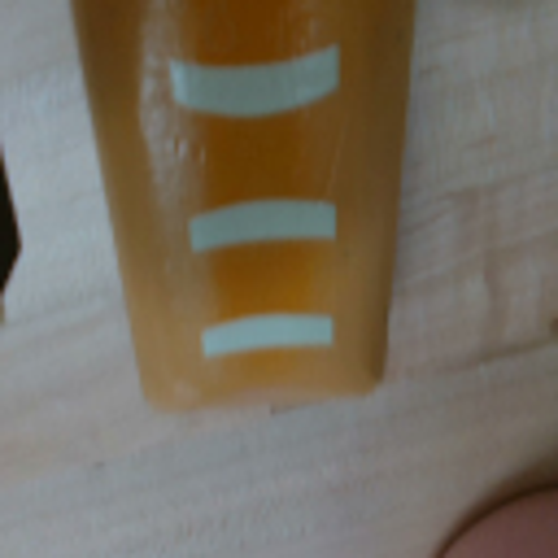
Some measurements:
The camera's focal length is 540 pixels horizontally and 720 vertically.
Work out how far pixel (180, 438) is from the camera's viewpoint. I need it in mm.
135
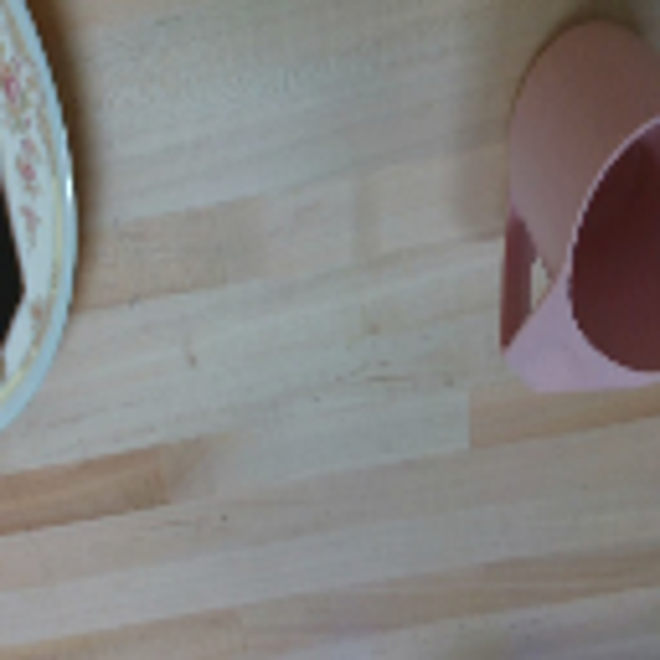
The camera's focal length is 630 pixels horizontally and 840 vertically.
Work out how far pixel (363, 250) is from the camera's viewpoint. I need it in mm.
349
